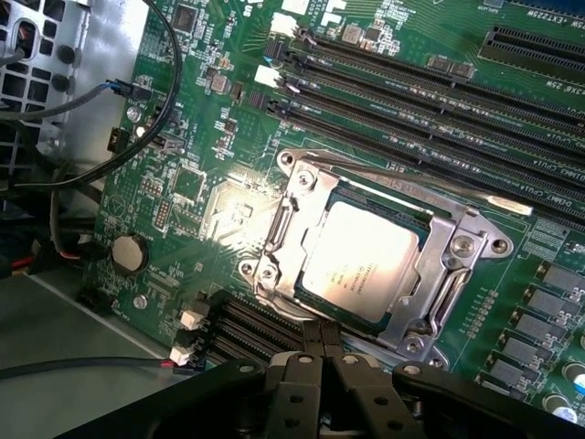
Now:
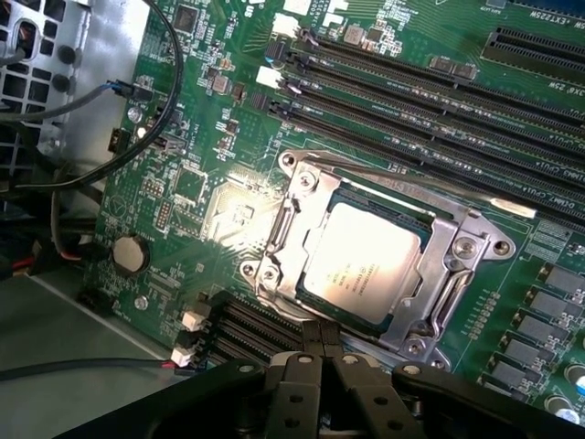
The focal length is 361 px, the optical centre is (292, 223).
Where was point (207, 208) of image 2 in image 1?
[205, 208]
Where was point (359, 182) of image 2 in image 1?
[358, 181]
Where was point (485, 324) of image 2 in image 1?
[483, 322]
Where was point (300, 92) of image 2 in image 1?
[298, 91]
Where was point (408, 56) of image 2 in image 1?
[406, 55]
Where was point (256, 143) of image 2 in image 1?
[254, 142]
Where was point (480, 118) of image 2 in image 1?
[477, 117]
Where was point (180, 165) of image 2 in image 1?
[179, 165]
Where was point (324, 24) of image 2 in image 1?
[323, 23]
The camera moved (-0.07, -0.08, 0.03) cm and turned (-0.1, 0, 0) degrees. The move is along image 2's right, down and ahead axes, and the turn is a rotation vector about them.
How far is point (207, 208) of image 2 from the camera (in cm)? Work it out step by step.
In image 1: (205, 208)
Lens distortion: small
Without the rotation = (205, 208) rotated by (0.1, 0, 0) degrees = (205, 207)
Shift in x = 205 − 207 = -2 px, too small to triangulate
Depth by eye ≈ 17.8 cm
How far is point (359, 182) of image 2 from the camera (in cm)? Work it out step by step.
In image 1: (358, 181)
Lens distortion: small
Without the rotation = (358, 181) rotated by (0.1, 0, 0) degrees = (358, 180)
Shift in y = 180 − 182 = -2 px, too small to triangulate
Depth by eye ≈ 14.9 cm
